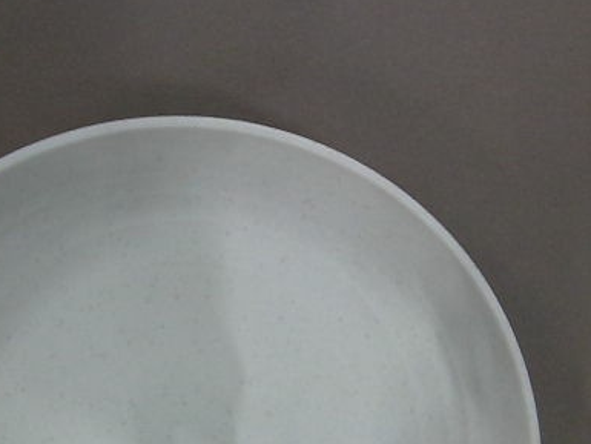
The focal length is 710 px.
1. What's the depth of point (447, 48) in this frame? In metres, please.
0.223 m
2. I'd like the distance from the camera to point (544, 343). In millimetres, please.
232 mm
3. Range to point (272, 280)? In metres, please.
0.212 m
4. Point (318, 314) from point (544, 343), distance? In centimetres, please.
7.7 cm
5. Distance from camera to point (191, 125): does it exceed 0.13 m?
yep
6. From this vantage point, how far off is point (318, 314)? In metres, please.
0.215 m
